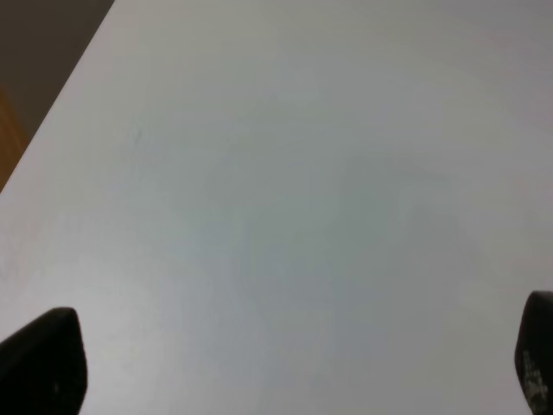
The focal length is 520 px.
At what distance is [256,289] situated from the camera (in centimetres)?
38.3

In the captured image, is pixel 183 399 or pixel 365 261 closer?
pixel 183 399

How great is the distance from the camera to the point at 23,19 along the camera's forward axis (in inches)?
43.61

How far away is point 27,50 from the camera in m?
1.14

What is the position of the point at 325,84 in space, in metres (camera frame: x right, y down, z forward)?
(0.047, -0.114, 0.498)

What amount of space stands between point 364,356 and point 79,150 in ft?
0.92

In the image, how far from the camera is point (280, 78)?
1.636ft

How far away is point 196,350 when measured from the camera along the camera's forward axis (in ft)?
1.17

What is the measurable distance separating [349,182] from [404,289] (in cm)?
10.0

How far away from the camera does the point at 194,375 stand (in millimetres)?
349

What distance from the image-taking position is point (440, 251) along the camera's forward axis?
41.0 cm

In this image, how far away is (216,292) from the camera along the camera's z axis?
1.247 ft

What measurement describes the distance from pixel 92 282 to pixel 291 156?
18.8 cm

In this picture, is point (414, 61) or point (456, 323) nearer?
point (456, 323)

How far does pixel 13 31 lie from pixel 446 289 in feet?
3.56

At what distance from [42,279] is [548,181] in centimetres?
41.2

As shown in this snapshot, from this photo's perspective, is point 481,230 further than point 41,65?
No

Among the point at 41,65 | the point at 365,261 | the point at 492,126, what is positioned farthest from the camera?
the point at 41,65

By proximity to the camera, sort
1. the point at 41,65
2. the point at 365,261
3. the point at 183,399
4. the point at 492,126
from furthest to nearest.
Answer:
1. the point at 41,65
2. the point at 492,126
3. the point at 365,261
4. the point at 183,399

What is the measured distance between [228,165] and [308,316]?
0.475 feet

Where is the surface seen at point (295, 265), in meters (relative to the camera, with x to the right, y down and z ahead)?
(0.015, 0.046, 0.395)

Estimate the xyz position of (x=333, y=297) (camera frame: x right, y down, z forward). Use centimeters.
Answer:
(4.2, 6.8, 38.3)

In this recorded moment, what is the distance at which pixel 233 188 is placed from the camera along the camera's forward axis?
42.9cm
